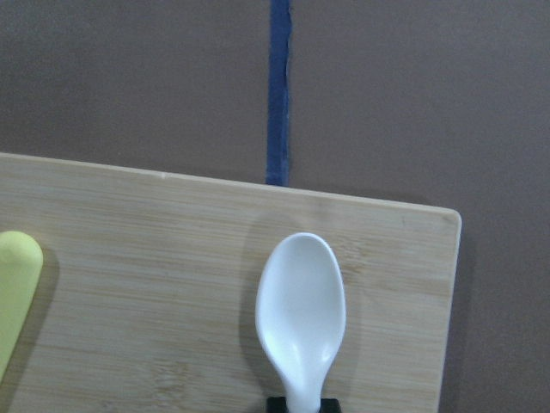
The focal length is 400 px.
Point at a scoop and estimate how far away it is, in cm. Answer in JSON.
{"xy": [301, 300], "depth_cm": 15.3}
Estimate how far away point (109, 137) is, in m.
0.182
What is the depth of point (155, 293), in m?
0.169
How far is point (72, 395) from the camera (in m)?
0.169
